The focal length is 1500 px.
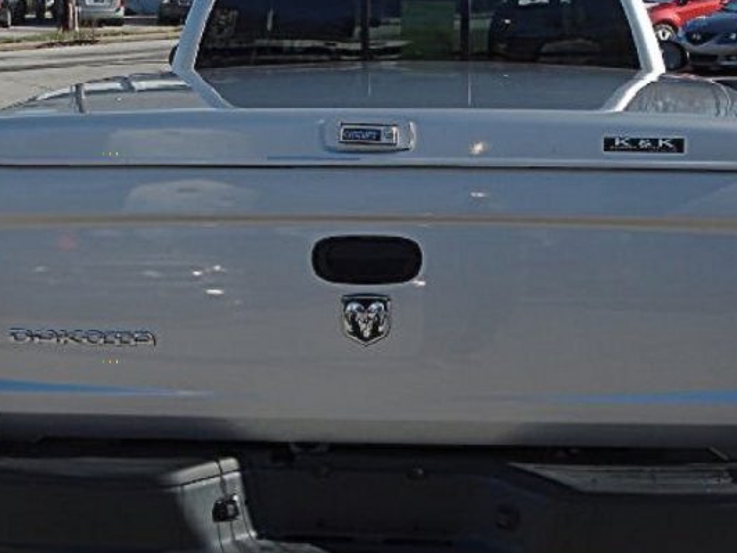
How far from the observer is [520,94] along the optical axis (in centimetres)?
400

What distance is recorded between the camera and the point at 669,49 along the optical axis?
595 cm

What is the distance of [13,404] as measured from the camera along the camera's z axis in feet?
11.8

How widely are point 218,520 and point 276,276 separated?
594 millimetres

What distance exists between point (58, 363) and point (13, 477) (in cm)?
29

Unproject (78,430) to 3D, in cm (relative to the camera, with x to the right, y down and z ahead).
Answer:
(-70, 37, 364)

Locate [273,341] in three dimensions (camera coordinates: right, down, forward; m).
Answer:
(-0.22, 0.15, 3.51)

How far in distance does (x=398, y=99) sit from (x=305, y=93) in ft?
1.03

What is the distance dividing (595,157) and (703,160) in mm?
243

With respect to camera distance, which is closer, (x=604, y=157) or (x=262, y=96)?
(x=604, y=157)

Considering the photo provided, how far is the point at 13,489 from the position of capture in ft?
11.7

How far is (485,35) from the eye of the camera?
5.56m

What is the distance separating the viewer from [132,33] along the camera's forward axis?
4281 centimetres

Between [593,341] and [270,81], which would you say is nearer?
[593,341]

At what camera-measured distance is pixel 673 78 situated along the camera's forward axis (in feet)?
16.0

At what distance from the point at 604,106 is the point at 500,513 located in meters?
1.05

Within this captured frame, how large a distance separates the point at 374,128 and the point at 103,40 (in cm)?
3724

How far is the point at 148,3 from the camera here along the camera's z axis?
2401 inches

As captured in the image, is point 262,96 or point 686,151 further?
point 262,96

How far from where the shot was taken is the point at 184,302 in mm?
3517

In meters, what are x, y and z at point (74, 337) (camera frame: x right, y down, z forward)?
(-0.70, 0.14, 3.56)
